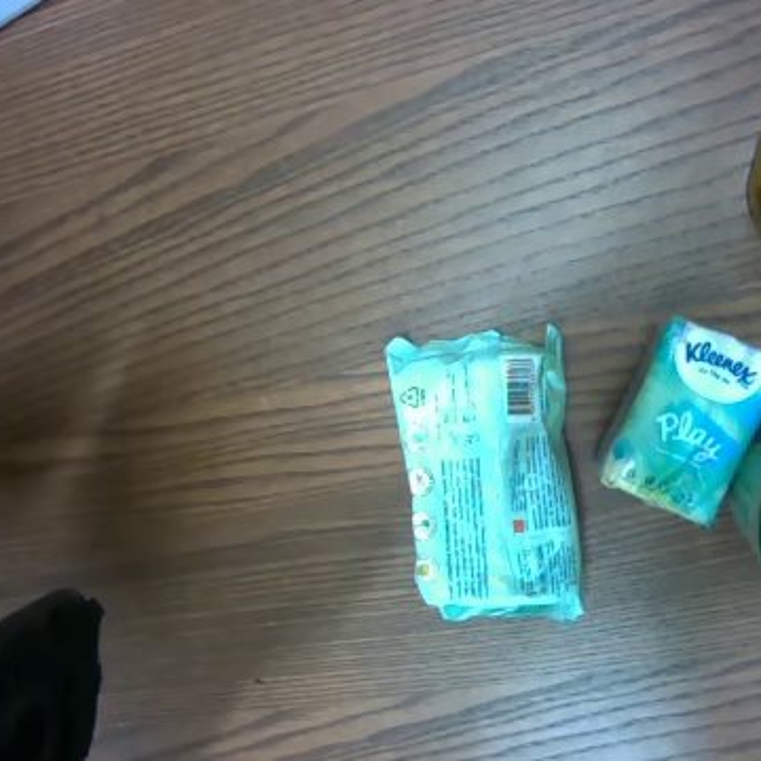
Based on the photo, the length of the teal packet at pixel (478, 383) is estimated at 4.7 inches.
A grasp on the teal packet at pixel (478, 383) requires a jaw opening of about 2.8 inches.
